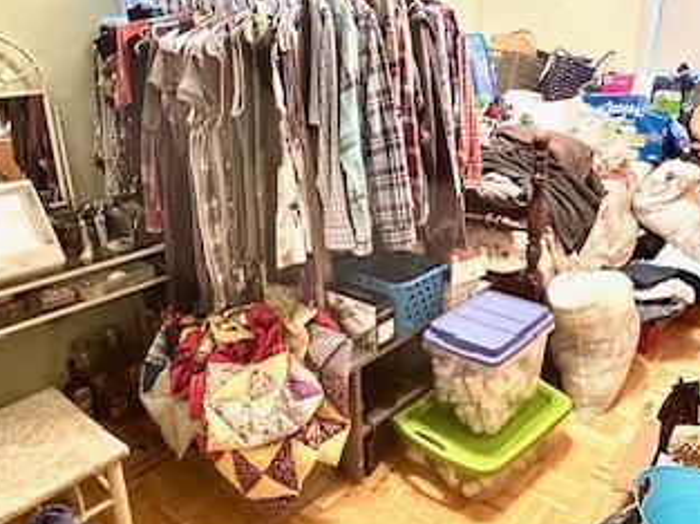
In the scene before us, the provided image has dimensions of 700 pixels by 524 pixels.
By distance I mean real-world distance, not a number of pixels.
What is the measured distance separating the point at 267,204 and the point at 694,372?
6.68 ft

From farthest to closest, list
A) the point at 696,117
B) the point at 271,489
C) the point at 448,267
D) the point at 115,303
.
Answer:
1. the point at 696,117
2. the point at 115,303
3. the point at 448,267
4. the point at 271,489

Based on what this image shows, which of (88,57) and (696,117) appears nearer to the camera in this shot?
(88,57)

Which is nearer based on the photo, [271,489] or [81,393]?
[271,489]

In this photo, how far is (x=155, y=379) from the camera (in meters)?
1.89

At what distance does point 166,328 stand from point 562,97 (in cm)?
292

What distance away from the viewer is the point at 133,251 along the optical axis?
2053 millimetres

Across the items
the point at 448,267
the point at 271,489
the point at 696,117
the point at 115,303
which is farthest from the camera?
the point at 696,117

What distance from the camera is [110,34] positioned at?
2142 millimetres

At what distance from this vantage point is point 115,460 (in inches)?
60.9

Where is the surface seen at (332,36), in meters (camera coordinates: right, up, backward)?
(-0.05, 0.65, -1.61)

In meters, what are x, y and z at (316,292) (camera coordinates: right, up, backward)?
(-0.10, -0.10, -1.88)

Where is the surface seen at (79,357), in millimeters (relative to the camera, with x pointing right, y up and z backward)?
(-1081, -378, -2356)

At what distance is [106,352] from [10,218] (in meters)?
0.71

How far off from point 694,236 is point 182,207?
2.62 m

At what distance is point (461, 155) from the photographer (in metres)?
2.02

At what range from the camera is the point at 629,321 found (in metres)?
2.21

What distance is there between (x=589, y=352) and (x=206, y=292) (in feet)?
4.82

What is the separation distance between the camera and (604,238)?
2.77 metres

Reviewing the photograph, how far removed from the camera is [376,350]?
6.15 ft

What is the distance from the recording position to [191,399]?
1.70 m

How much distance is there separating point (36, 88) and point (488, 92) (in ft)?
7.48
